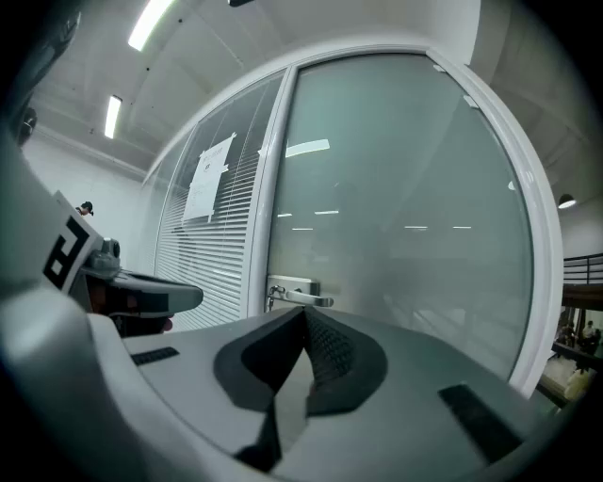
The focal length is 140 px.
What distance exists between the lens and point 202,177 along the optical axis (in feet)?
2.17

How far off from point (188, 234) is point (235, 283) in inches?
17.13

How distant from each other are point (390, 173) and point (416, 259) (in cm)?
24.6

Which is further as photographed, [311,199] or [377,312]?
[311,199]

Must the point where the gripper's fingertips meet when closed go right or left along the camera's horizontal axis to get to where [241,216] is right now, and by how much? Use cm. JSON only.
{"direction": "left", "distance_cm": 21.7}

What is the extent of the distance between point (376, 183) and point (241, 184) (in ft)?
1.60

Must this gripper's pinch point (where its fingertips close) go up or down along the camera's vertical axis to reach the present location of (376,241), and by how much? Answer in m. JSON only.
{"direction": "up", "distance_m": 0.042}

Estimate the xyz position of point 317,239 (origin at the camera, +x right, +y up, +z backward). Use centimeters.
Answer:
(4.3, -0.7, -40.7)

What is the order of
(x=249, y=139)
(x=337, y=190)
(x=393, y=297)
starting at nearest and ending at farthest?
(x=393, y=297) → (x=337, y=190) → (x=249, y=139)

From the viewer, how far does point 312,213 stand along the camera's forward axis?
42.7cm

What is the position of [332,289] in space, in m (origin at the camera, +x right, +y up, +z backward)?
(0.081, -0.142, -0.368)

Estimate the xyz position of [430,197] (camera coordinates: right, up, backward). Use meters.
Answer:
(0.343, 0.108, -0.298)

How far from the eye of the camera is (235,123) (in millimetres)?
655

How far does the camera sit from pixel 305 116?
503 mm

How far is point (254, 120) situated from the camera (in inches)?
23.16

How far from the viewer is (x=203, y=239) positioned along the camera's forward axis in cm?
57.7

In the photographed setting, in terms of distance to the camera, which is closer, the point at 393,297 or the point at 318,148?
the point at 393,297

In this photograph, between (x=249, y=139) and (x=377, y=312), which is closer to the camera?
(x=377, y=312)

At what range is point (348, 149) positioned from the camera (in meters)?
0.41

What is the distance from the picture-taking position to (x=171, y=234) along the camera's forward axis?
733 millimetres

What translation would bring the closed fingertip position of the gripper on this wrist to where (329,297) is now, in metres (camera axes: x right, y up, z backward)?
(0.081, -0.110, -0.260)

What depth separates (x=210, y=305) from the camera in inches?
19.90

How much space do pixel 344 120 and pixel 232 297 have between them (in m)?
0.78

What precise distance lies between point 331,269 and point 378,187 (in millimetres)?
265

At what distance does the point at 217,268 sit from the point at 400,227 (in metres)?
0.64

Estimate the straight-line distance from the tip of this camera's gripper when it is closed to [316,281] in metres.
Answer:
0.29

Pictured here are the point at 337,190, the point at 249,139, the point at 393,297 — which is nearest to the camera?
the point at 393,297
